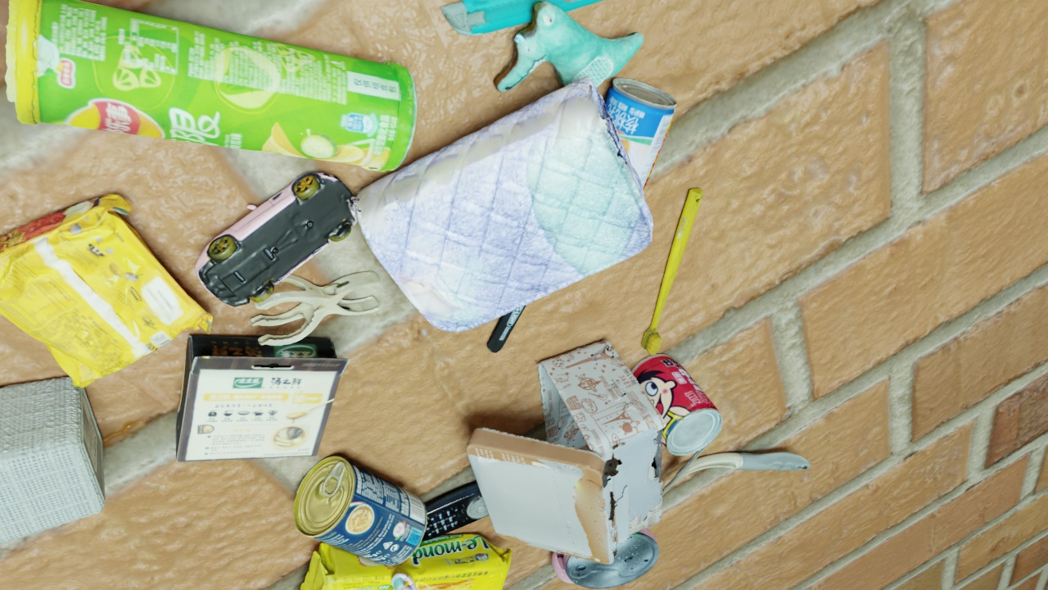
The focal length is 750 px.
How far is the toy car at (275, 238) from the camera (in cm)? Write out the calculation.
Opposite edges: (208, 291), (347, 188)
Physical size ≈ 12.5 cm
Size in pixels = √((347 - 208)² + (291 - 188)²) = 173 px
Depth = focal length × physical size / size in pixels = 750 × 12.5 / 173 = 54.2 cm
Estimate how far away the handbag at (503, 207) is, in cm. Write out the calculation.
Opposite edges: (388, 274), (627, 155)
Physical size ≈ 19.7 cm
Size in pixels = √((627 - 388)² + (274 - 155)²) = 267 px
Depth = focal length × physical size / size in pixels = 750 × 19.7 / 267 = 55.3 cm
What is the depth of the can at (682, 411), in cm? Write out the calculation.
Opposite edges: (658, 354), (701, 450)
Physical size ≈ 11.1 cm
Size in pixels = √((701 - 658)² + (450 - 354)²) = 105 px
Depth = focal length × physical size / size in pixels = 750 × 11.1 / 105 = 79.3 cm
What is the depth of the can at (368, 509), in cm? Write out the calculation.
Opposite edges: (298, 488), (422, 537)
Physical size ≈ 13.0 cm
Size in pixels = √((422 - 298)² + (537 - 488)²) = 133 px
Depth = focal length × physical size / size in pixels = 750 × 13.0 / 133 = 73.3 cm
